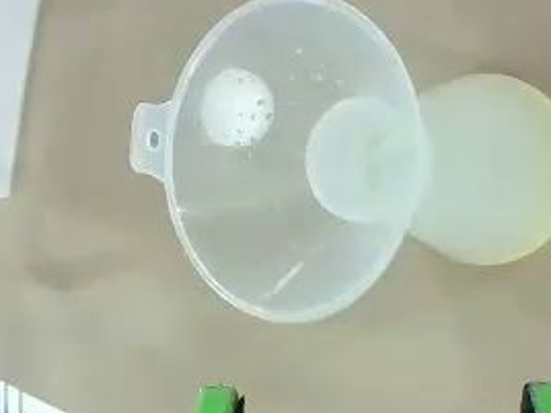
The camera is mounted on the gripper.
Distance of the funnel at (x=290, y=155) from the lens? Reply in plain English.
It's 27.1 cm away.

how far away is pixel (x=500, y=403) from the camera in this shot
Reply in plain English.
It's roughly 40.4 cm from the lens.

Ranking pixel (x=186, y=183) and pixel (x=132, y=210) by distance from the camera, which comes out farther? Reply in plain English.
Pixel (x=132, y=210) sits farther back.

